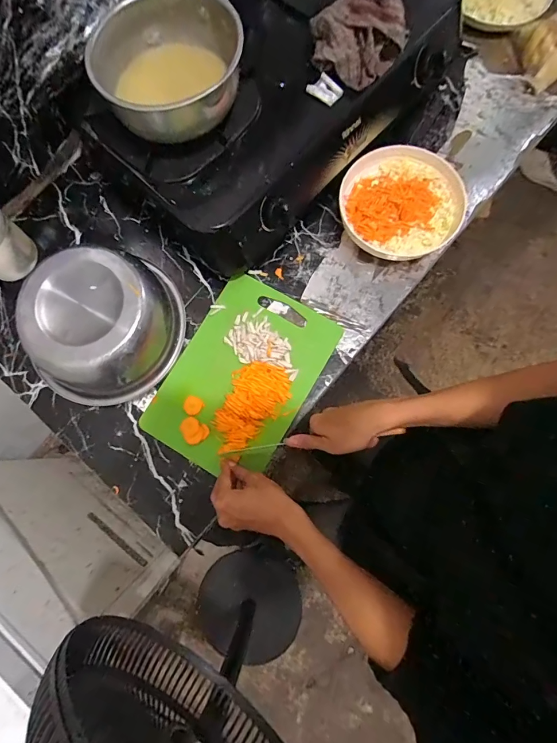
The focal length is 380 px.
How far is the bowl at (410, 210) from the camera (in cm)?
60.5
